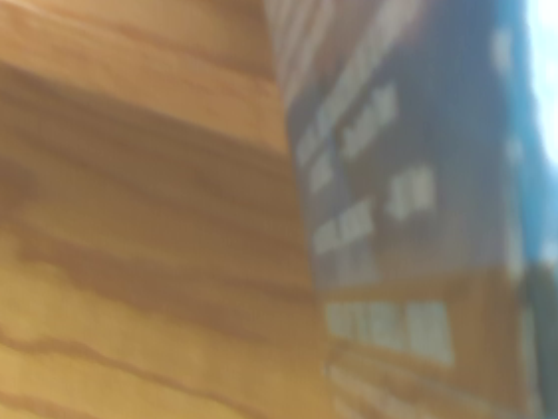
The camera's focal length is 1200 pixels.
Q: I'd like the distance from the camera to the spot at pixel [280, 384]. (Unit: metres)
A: ~0.607 m
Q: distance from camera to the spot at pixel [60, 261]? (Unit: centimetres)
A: ~61.3 cm
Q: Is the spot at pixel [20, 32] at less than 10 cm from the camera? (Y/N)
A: N
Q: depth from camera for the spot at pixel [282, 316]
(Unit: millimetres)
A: ~630 mm
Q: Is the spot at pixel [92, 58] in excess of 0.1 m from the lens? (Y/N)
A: Y
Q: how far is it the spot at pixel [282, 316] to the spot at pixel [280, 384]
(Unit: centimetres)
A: ~3.9 cm
